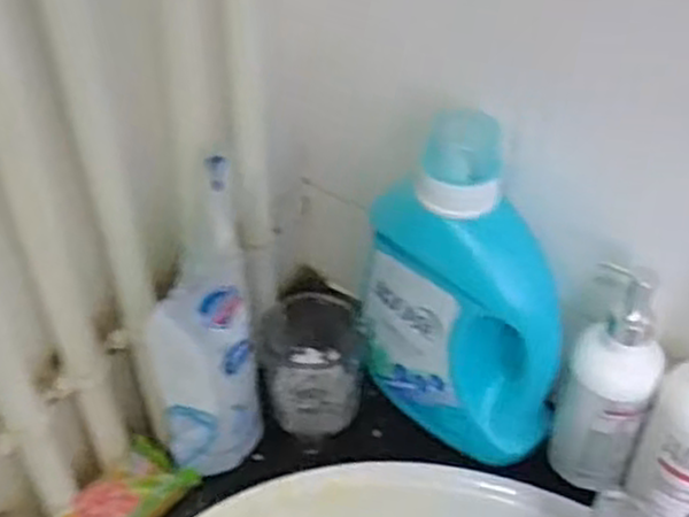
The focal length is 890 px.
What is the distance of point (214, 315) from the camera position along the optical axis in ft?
2.08

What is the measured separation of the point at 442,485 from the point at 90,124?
1.192 ft

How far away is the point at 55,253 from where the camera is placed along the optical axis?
581 mm

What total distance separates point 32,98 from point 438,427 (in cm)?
40.4

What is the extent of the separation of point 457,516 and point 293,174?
31.6 centimetres

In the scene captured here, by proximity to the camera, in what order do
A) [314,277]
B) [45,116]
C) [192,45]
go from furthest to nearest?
[314,277] → [192,45] → [45,116]

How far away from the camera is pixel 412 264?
66.1 centimetres

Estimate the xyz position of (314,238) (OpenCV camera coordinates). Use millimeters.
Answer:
(-29, -19, 841)

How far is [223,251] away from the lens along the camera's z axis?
24.29 inches

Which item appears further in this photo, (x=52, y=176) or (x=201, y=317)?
(x=201, y=317)

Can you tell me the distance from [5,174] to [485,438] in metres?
0.39

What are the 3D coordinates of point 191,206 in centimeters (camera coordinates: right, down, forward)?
(-11.3, -3.8, 65.7)

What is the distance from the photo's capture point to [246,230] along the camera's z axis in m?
0.71

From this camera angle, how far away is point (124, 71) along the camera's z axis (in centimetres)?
56.4

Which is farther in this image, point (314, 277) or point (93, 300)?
point (314, 277)

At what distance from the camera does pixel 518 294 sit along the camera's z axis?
0.63 meters

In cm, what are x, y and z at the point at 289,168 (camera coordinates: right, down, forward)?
(-4.7, -7.8, 76.7)

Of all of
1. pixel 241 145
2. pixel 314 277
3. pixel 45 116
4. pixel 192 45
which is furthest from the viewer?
pixel 314 277

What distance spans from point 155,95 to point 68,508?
1.004ft

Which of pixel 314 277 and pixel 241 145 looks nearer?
pixel 241 145

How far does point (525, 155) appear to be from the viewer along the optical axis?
63.8cm

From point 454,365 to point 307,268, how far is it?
0.733 ft

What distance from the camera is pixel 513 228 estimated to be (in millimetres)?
629
